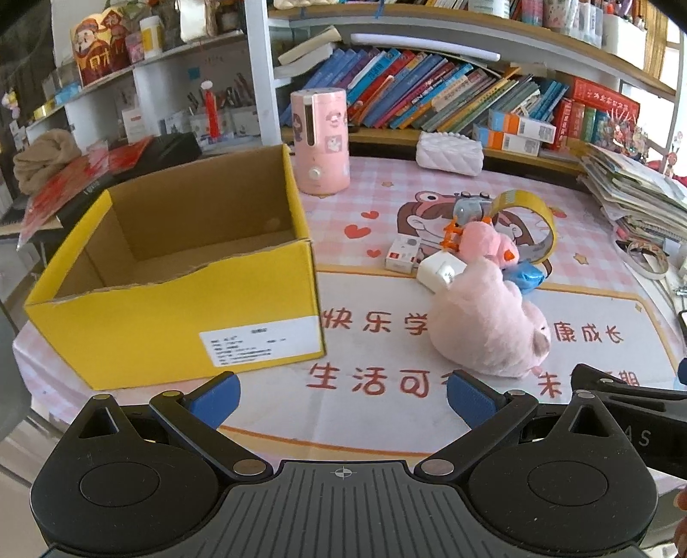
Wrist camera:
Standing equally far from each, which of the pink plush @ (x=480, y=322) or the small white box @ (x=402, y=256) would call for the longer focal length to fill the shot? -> The small white box.
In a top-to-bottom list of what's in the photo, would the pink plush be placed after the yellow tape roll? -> Yes.
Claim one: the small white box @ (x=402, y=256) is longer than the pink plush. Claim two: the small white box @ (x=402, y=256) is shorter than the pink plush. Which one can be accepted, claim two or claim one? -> Claim two.
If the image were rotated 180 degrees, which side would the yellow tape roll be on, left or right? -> Left.
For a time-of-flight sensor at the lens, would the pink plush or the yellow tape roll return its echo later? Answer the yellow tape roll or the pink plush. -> The yellow tape roll.
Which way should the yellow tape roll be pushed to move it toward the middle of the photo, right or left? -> Left.
